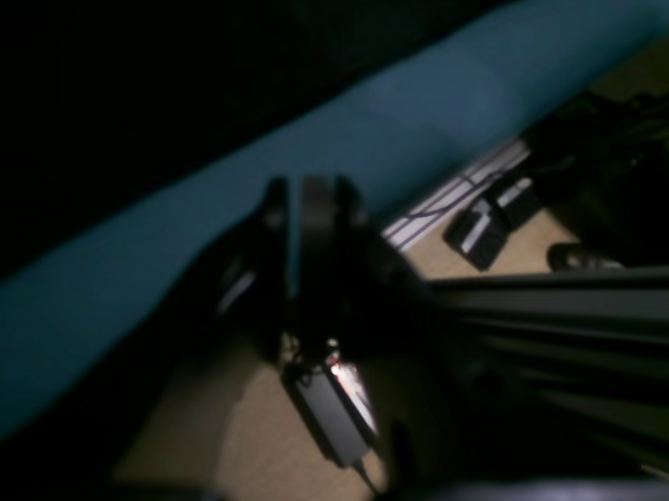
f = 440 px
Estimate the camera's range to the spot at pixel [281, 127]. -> Roughly 17.3cm.
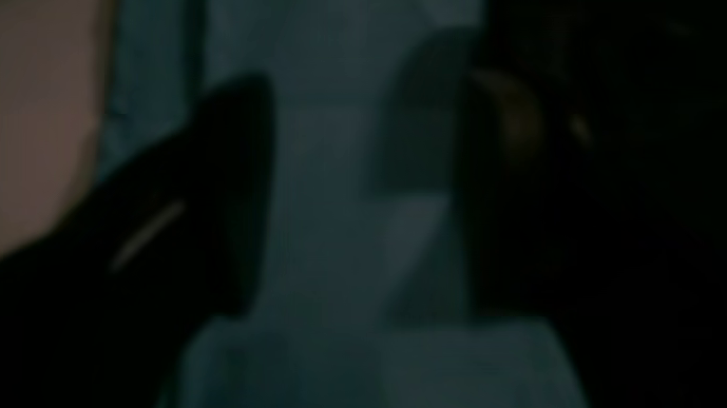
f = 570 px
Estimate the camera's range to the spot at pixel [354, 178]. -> Roughly 19.2cm.
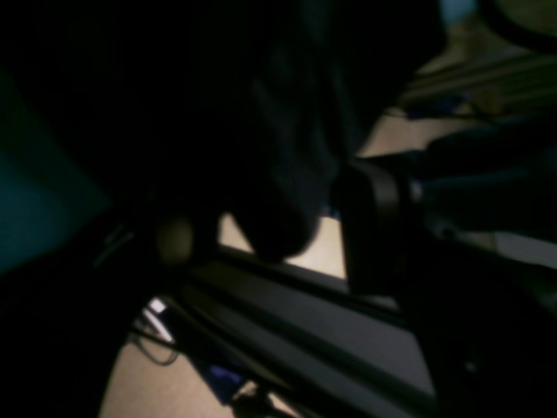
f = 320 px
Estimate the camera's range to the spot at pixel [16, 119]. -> Roughly 10.4cm.
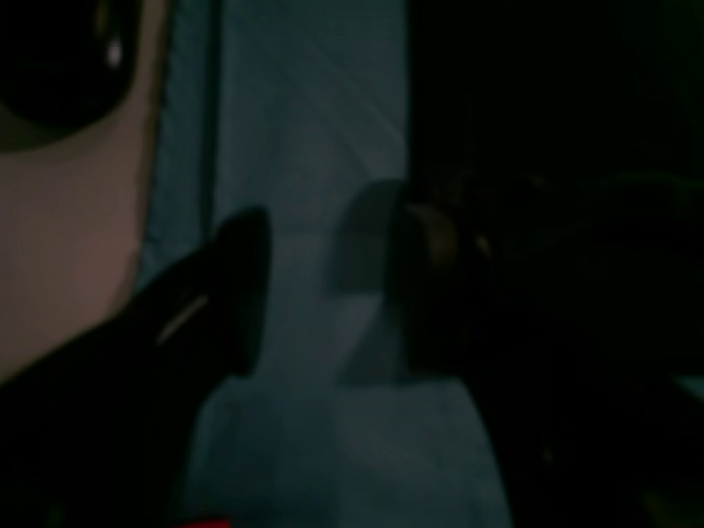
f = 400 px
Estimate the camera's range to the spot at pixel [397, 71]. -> Roughly 21.6cm.
